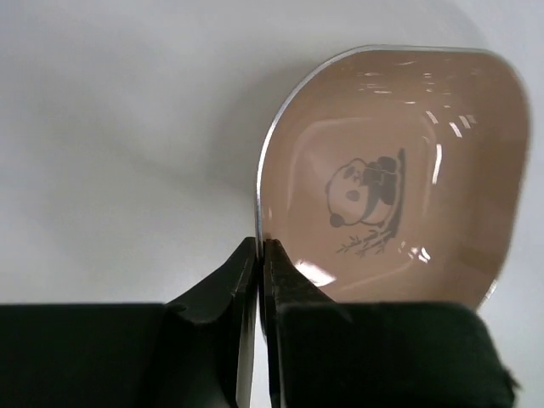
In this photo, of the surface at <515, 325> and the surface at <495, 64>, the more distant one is the surface at <515, 325>.
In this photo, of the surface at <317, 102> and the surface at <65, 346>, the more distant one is the surface at <317, 102>.
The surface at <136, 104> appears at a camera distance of 15.5 centimeters.
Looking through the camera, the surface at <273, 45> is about 15.4 centimeters away.
